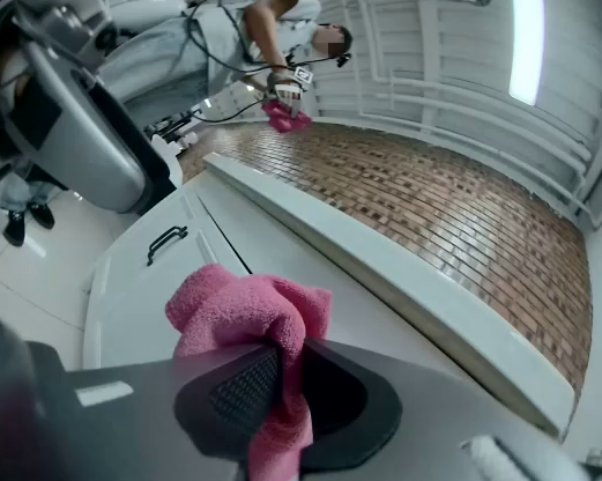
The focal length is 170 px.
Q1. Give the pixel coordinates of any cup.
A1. I can't find the cup in this picture.

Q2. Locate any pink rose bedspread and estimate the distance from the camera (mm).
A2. I can't spot any pink rose bedspread.

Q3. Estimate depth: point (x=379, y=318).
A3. The depth is 162 mm.

